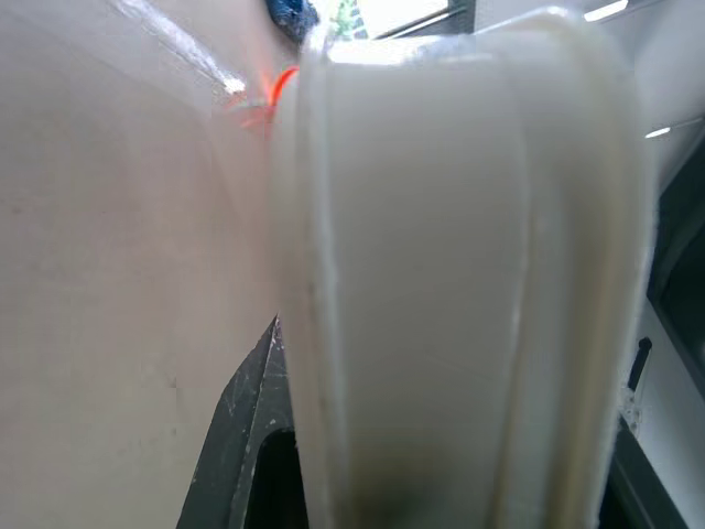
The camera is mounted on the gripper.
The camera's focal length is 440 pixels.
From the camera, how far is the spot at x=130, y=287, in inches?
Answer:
6.6 in
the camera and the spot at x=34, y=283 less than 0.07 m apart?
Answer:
No
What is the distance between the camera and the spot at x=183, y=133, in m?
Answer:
0.237 m
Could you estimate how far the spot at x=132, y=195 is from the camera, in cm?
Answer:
18.5 cm
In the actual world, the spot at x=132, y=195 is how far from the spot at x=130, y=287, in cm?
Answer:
4.3 cm
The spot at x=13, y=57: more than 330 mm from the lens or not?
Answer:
No
